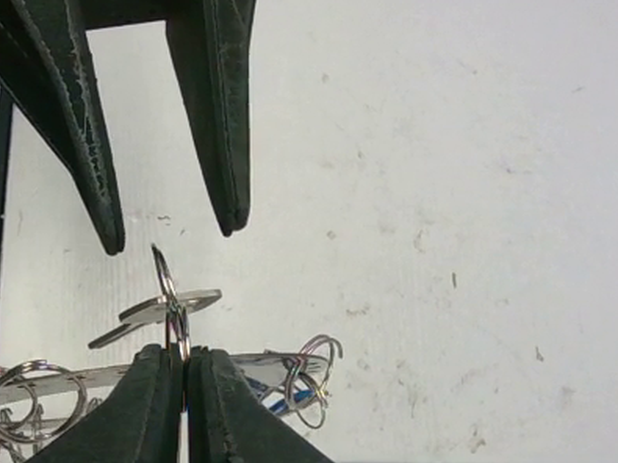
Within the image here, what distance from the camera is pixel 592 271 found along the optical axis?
0.63 m

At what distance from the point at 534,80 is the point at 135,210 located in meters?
0.41

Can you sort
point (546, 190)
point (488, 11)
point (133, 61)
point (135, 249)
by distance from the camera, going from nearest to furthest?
point (135, 249)
point (133, 61)
point (546, 190)
point (488, 11)

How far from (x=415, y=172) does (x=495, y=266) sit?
101mm

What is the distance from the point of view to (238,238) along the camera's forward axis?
494 mm

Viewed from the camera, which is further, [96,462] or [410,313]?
[410,313]

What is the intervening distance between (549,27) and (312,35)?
26.5cm

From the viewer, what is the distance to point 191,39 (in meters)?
0.17

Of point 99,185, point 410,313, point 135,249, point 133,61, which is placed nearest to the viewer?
point 99,185

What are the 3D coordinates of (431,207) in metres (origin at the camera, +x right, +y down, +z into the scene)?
(0.096, -0.019, 0.580)

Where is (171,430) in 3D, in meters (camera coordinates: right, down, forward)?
(-0.024, 0.034, 0.112)

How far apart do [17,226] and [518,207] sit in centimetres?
41.6

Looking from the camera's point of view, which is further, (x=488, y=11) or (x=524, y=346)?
(x=488, y=11)

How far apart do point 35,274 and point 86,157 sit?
0.30 metres

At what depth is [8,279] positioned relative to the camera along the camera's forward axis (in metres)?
0.41

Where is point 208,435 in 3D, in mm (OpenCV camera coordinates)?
(-14, 29, 94)

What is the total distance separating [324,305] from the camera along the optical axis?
1.659 feet

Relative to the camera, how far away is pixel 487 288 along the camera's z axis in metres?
0.58

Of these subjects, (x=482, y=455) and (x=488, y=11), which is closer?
(x=482, y=455)

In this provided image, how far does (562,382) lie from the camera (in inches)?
22.79

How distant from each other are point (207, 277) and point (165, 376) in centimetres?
35.1

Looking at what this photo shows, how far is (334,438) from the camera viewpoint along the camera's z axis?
0.47m

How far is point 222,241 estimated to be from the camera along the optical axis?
19.15 inches
